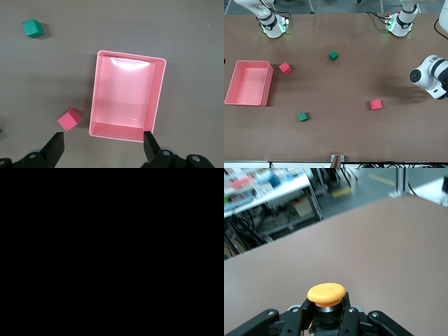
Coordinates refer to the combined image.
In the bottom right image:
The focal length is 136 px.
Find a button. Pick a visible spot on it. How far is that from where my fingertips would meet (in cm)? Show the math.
Where the fingertips would meet: pixel (328, 304), depth ≈ 16.4 cm
Button: pixel (326, 299), depth ≈ 11.7 cm
Forward = object depth - fingertip depth = 11.7 - 16.4 = -4.7 cm
Right of the fingertips ≈ 0.1 cm
Down from the fingertips ≈ -2.2 cm
Distance = √(forward² + right² + down²) = √((-4.7)² + 0.1² + (-2.2)²) = 5.2 cm
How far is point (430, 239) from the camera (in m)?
0.36
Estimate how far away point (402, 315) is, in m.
0.24
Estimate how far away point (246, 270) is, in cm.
48.1
